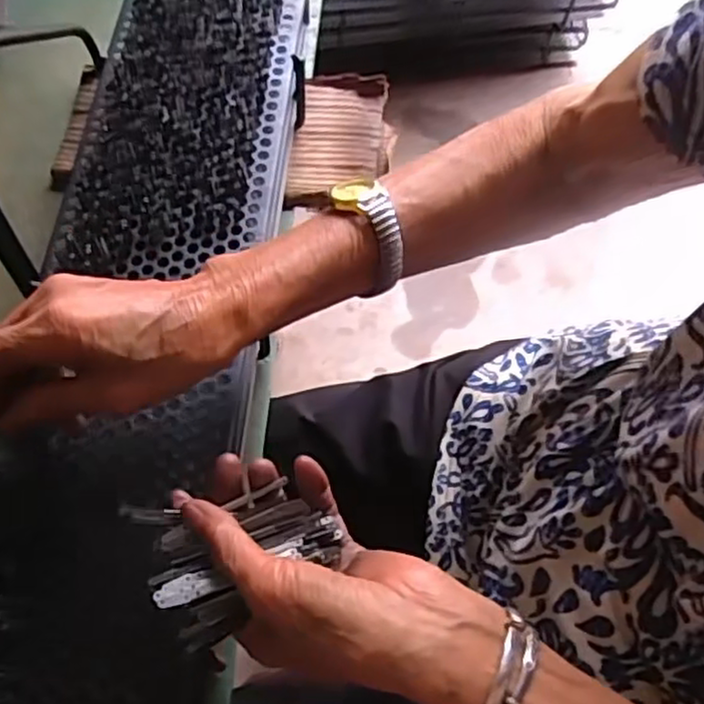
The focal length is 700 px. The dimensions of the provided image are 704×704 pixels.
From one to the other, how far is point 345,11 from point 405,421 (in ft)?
3.513

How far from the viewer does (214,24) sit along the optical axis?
550mm

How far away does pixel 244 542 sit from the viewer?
0.968 ft

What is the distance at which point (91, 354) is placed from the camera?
30.3 centimetres

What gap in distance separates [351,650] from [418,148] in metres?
1.320

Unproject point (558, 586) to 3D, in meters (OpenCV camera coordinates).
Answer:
(0.107, 0.123, 0.368)

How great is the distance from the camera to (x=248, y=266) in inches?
13.95

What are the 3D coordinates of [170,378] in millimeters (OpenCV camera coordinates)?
(-87, 13, 326)

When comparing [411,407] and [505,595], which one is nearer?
[505,595]

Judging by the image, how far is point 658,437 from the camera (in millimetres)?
301

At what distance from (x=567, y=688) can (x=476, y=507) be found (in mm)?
219

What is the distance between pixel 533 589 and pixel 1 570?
0.936ft

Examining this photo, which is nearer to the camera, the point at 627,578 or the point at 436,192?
the point at 627,578

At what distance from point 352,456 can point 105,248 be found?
23.5cm

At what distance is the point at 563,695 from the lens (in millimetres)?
262

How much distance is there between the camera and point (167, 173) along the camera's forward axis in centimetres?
47.6

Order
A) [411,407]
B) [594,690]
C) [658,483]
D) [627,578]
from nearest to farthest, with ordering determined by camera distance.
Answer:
1. [594,690]
2. [658,483]
3. [627,578]
4. [411,407]

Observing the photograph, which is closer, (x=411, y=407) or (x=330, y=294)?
(x=330, y=294)

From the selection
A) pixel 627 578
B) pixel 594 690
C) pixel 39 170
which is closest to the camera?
pixel 594 690

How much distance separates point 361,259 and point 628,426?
0.502 ft

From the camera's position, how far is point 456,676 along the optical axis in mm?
252

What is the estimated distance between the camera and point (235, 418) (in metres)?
0.408

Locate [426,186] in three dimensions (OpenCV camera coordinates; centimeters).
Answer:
(3.7, -8.6, 39.2)
